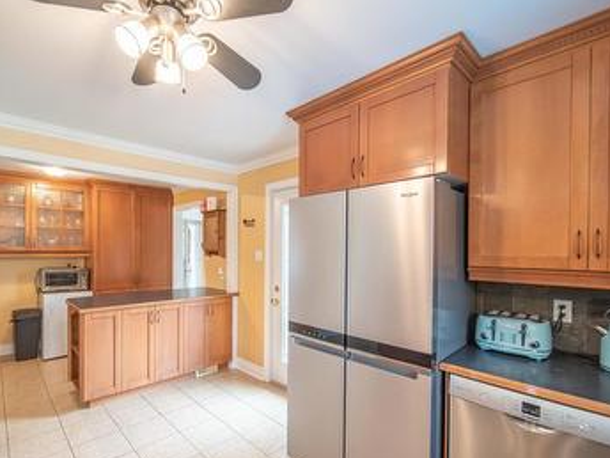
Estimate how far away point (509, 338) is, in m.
1.600
